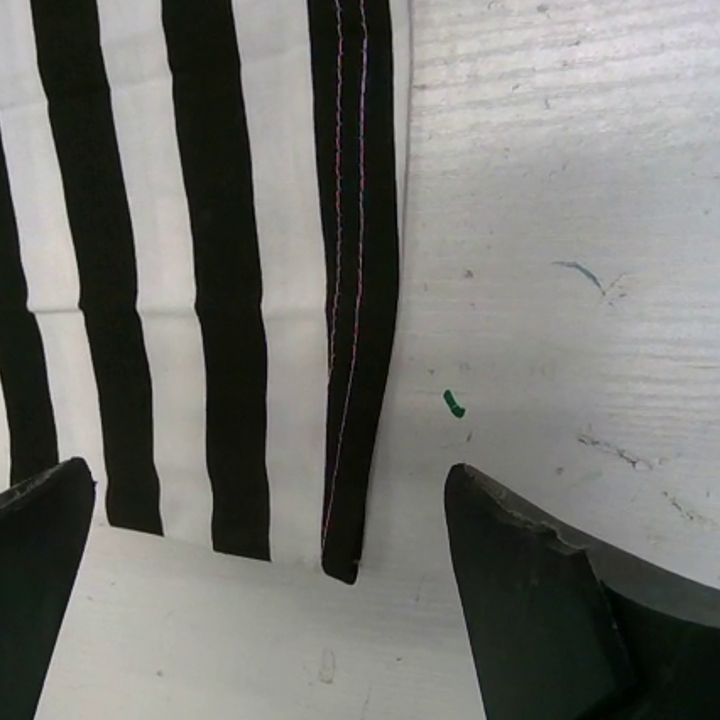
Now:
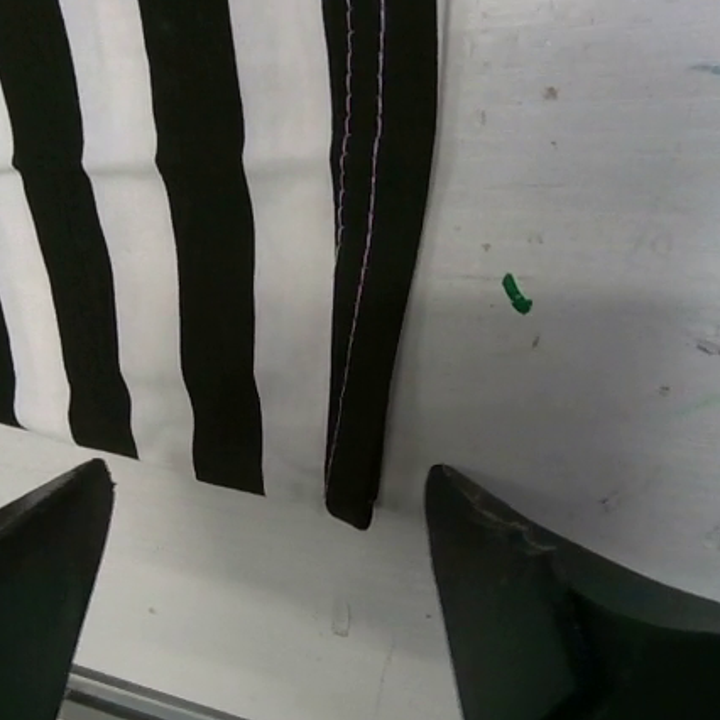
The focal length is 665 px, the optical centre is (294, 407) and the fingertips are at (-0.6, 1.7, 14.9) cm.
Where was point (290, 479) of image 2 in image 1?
[292, 546]
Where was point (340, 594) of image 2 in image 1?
[326, 646]
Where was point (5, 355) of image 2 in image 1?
[52, 451]
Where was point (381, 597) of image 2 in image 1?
[361, 646]
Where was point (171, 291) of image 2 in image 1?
[200, 401]
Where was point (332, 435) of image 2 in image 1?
[327, 506]
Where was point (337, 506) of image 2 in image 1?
[330, 564]
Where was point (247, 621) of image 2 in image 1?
[246, 676]
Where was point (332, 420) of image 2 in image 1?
[326, 495]
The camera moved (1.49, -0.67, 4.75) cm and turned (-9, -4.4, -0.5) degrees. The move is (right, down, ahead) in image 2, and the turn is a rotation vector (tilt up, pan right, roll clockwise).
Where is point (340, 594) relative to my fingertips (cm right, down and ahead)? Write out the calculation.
In image 1: (326, 646)
Lens distortion: small
With the camera's turn undone = (326, 646) rotated by (9, 4.4, 0.5) degrees = (374, 535)
Shift in y = 535 - 594 = -59 px
Pixels from centre = 535 - 407 = 128 px
Depth = (focal length * move down - pixels from centre * move ahead) / shift = (665 * (-0.67) - 128 * 4.75) / (-59) = (-445.55 - 608) / (-59) = -1053.55 / (-59) = 17.9 cm
Right of the camera = (x - centre x) * depth / focal length = (340 - 294) * 17.9 / 665 = 1.2 cm
Down from the camera = (y - centre y) * depth / focal length = (594 - 407) * 17.9 / 665 = 5.0 cm
Offset = (right, down, depth) - fingertips = (1.2, 5.0, 17.9) - (-0.6, 1.7, 14.9) = (1.8, 3.3, 3.0) cm
Between the fingers? no
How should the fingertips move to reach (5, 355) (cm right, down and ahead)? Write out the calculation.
In image 1: (52, 451)
Lens distortion: small
With the camera's turn undone = (52, 451) rotated by (9, 4.4, 0.5) degrees = (108, 345)
Shift in x = 108 - 5 = 103 px
Pixels from centre = 108 - 294 = -186 px
Depth = (focal length * move right - pixels from centre * move ahead) / shift = (665 * 1.49 - (-186) * 4.75) / 103 = (990.85 - (-883.5)) / 103 = 1874.35 / 103 = 18.2 cm
Right of the camera = (x - centre x) * depth / focal length = (5 - 294) * 18.2 / 665 = -7.9 cm
Down from the camera = (y - centre y) * depth / focal length = (355 - 407) * 18.2 / 665 = -1.4 cm
Offset = (right, down, depth) - fingertips = (-7.9, -1.4, 18.2) - (-0.6, 1.7, 14.9) = (-7.3, -3.1, 3.3) cm
Between the fingers? no
